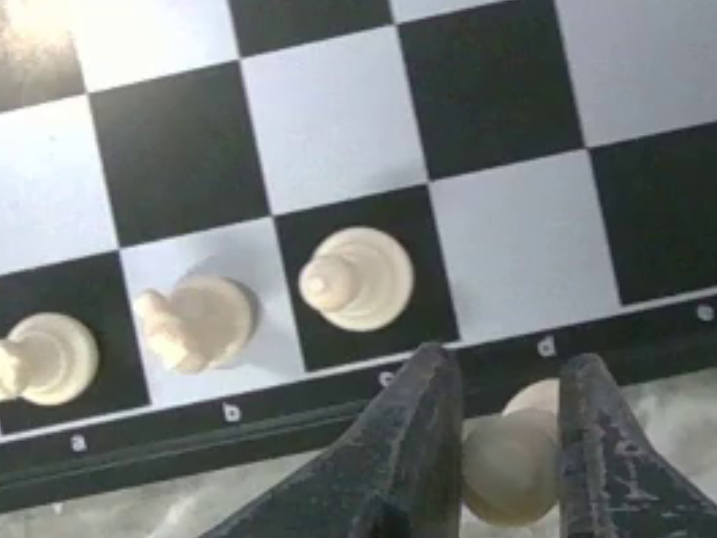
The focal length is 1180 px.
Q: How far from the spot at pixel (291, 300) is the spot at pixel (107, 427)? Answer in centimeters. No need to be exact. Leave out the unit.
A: 5
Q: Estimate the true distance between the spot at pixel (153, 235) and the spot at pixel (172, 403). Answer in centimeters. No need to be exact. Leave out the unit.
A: 3
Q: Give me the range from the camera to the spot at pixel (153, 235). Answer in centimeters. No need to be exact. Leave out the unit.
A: 24
